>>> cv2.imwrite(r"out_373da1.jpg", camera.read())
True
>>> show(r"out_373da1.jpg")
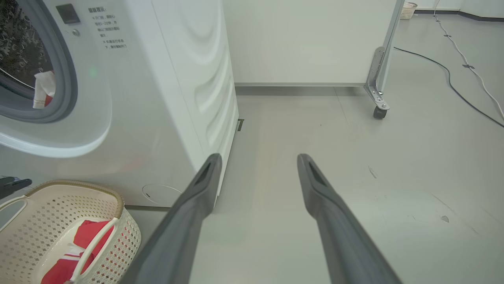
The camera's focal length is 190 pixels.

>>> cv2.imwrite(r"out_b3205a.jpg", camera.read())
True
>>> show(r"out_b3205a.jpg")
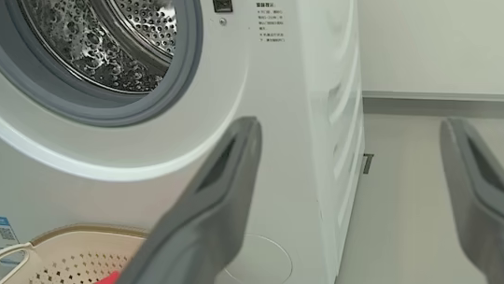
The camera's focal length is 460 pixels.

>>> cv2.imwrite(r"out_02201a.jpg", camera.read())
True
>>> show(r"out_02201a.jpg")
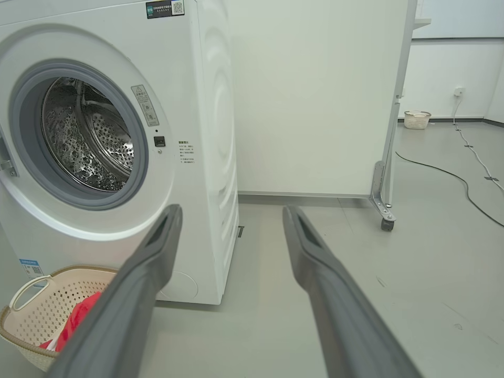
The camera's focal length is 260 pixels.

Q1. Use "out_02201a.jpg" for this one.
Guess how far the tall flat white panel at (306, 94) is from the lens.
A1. Roughly 0.980 meters.

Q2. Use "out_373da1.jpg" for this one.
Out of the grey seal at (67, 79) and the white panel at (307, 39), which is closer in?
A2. The grey seal.

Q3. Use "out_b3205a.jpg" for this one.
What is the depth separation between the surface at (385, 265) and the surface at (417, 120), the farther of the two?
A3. Roughly 0.366 meters.

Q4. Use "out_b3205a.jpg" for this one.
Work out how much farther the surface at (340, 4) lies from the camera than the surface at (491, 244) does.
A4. Roughly 0.587 meters.

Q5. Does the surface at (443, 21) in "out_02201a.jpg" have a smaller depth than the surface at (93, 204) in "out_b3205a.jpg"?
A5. No.

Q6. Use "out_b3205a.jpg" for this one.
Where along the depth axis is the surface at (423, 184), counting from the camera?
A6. Roughly 0.898 meters.

